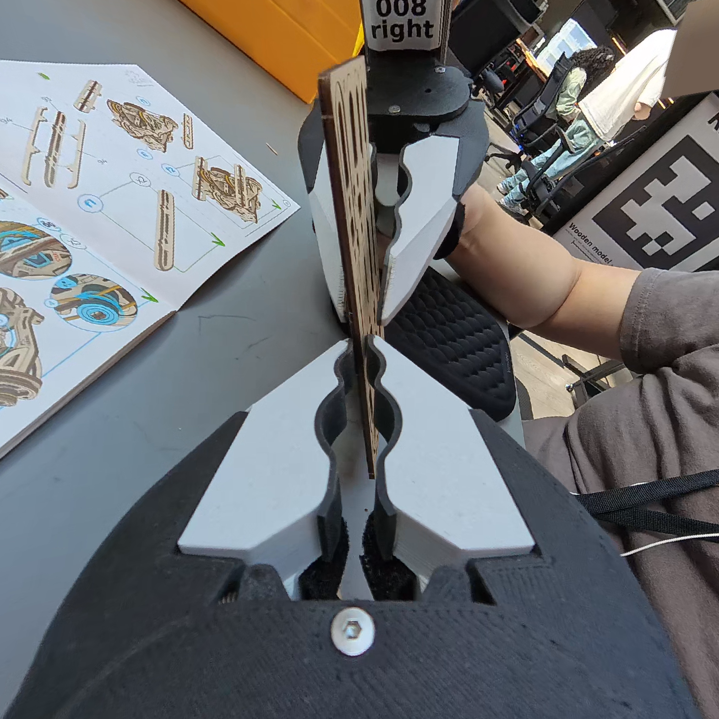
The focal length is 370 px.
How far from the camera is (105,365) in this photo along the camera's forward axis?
0.152 metres

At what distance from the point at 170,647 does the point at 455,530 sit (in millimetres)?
47

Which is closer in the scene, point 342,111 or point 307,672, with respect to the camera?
point 307,672

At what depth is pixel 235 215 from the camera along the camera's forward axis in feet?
0.787

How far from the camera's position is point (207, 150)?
0.858 feet

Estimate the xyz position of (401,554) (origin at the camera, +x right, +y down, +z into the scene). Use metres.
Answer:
(0.008, 0.039, 0.071)

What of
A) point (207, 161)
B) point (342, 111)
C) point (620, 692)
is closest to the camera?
point (620, 692)

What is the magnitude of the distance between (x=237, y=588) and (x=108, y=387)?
0.419ft

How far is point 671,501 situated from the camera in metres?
0.272

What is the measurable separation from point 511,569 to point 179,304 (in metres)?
0.185

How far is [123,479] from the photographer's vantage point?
0.139 meters

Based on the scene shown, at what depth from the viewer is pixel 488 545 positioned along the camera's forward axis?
2.48 inches

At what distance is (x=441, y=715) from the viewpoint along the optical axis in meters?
0.041

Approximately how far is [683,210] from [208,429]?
75.1cm

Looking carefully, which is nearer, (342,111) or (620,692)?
(620,692)

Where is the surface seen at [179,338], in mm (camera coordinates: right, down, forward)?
(-88, -10, 181)

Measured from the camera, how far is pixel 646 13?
16.315 feet

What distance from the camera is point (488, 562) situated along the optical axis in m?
0.061

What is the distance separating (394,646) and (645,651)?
35 mm

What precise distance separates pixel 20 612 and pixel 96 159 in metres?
0.202

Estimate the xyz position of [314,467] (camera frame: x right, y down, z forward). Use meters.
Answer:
(-0.010, 0.024, 0.079)

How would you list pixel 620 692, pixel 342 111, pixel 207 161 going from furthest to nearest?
pixel 207 161
pixel 342 111
pixel 620 692

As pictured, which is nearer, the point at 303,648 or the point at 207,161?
the point at 303,648
